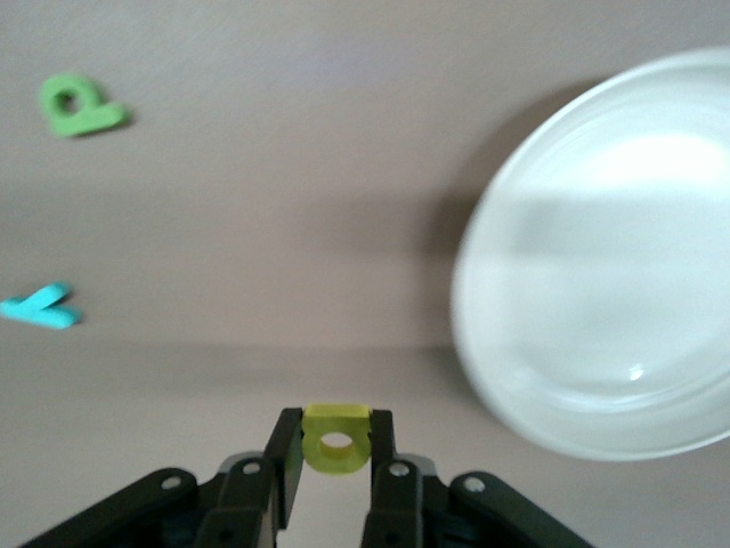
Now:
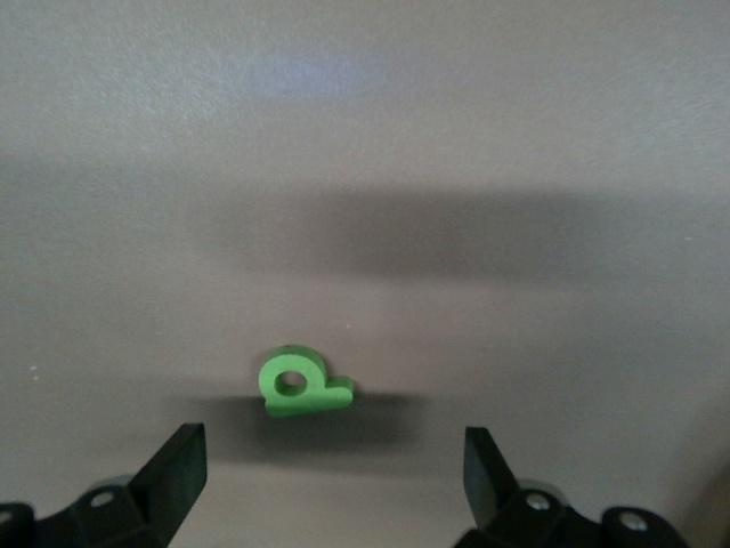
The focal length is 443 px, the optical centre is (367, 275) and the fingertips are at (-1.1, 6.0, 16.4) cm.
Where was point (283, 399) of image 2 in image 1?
[61, 121]
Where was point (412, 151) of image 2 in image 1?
out of view
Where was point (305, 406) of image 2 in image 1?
[80, 126]
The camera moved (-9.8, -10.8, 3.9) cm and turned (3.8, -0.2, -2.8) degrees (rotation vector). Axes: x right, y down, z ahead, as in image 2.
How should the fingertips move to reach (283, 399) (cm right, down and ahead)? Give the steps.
Same point in image 1: (61, 121)
Lens distortion: small
With the camera's turn undone = (61, 121) rotated by (-3.8, 0.2, 2.8) degrees = (77, 139)
Parallax in y = 139 - 399 = -260 px
Pixels from centre = 139 - 275 = -136 px
Depth = (focal length * move down - pixels from centre * move ahead) / parallax = (443 * (-10.8) - (-136) * 3.9) / (-260) = (-4784.4 - (-530.4)) / (-260) = -4254 / (-260) = 16.4 cm
Right of the camera = (x - centre x) * depth / focal length = (283 - 367) * 16.4 / 443 = -3.1 cm
Down from the camera = (y - centre y) * depth / focal length = (399 - 275) * 16.4 / 443 = 4.6 cm
From the fingertips = (right, down, depth) - fingertips = (-3.1, 4.6, 16.4) - (-1.1, 6.0, 16.4) = (-2.0, -1.4, 0.0) cm
Between the fingers? maybe
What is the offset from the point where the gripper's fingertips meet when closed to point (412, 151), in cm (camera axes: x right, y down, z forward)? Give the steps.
Same point in image 1: out of view, so can't triangulate
Depth by eye ≈ 14.5 cm
Right of the camera = (x - centre x) * depth / focal length = (412 - 367) * 14.5 / 443 = 1.5 cm
Down from the camera = (y - centre y) * depth / focal length = (151 - 275) * 14.5 / 443 = -4.1 cm
From the fingertips = (right, down, depth) - fingertips = (1.5, -4.1, 14.5) - (-1.1, 6.0, 16.4) = (2.6, -10.1, -1.9) cm
Between the fingers? no
